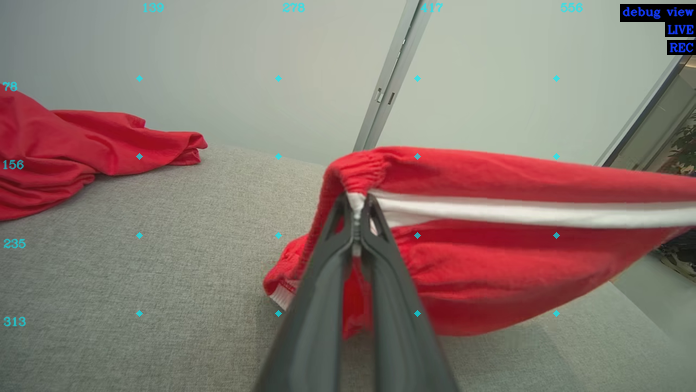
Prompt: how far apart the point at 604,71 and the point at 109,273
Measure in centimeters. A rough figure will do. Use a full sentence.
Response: The point at 604,71 and the point at 109,273 sit about 121 cm from each other.

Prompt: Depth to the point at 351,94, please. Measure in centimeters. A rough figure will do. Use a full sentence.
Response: Along the camera's viewing axis, the point at 351,94 is 68 cm out.

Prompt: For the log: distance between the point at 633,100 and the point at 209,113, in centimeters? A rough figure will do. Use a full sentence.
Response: The Euclidean distance from the point at 633,100 to the point at 209,113 measures 131 cm.

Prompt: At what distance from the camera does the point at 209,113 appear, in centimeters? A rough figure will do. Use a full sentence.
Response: From the lens, the point at 209,113 is about 59 cm away.

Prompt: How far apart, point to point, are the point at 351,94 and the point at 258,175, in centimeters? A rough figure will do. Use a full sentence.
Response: The actual distance between the point at 351,94 and the point at 258,175 is close to 41 cm.

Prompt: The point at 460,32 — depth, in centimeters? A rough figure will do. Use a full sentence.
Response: Relative to the camera, the point at 460,32 sits at a depth of 66 cm.

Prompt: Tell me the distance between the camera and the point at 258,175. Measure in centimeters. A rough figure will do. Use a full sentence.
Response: The point at 258,175 has a depth from the camera of 36 cm.

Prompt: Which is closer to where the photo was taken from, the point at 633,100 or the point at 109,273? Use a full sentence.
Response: From the camera's viewpoint, the closer of the point at 633,100 and the point at 109,273 is the point at 109,273.

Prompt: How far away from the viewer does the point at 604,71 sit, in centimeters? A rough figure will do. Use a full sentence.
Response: Along the camera's viewing axis, the point at 604,71 is 78 cm out.

